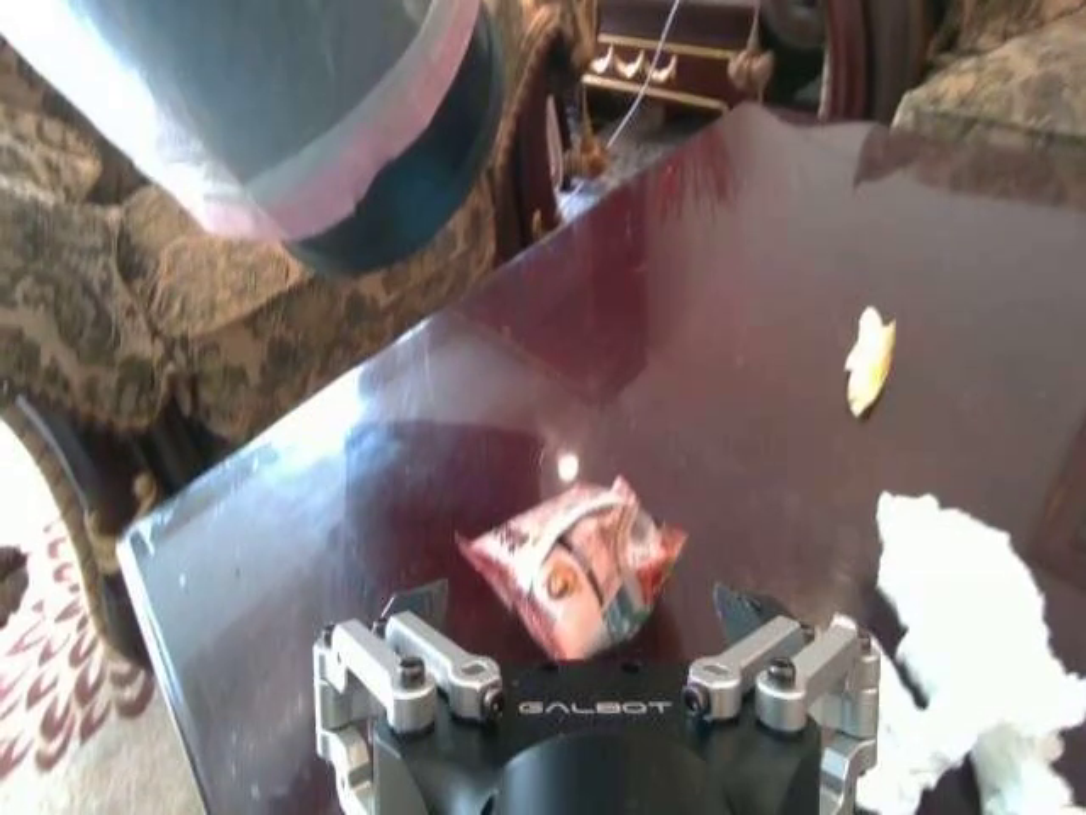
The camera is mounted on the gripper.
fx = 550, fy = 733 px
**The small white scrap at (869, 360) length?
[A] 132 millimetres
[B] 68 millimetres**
[B]

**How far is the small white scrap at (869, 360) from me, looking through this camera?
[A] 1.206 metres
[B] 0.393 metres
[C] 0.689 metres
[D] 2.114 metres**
[B]

